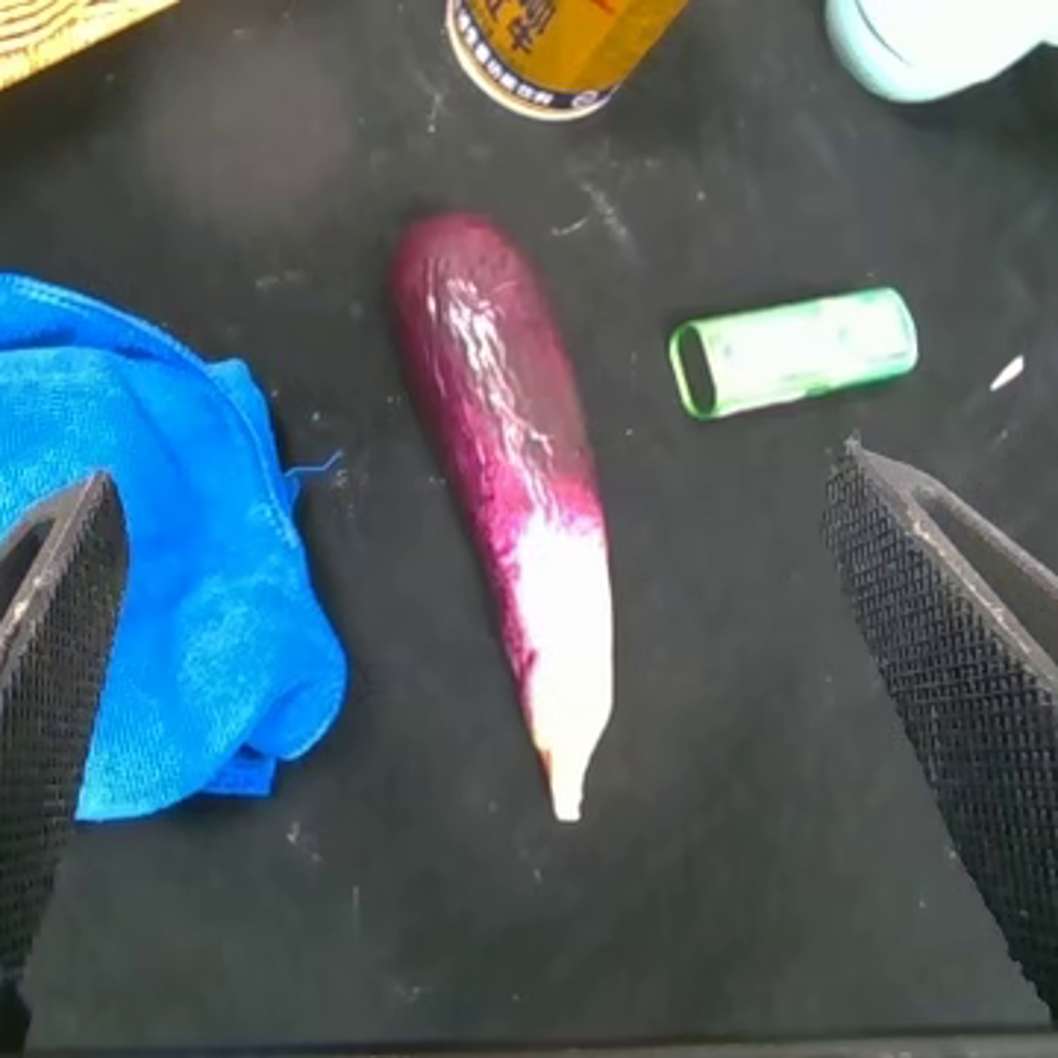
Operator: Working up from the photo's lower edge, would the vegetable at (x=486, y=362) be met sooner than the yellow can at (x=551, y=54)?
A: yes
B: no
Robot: A
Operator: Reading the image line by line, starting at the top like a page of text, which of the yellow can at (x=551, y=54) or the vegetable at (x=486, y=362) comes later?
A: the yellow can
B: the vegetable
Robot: B
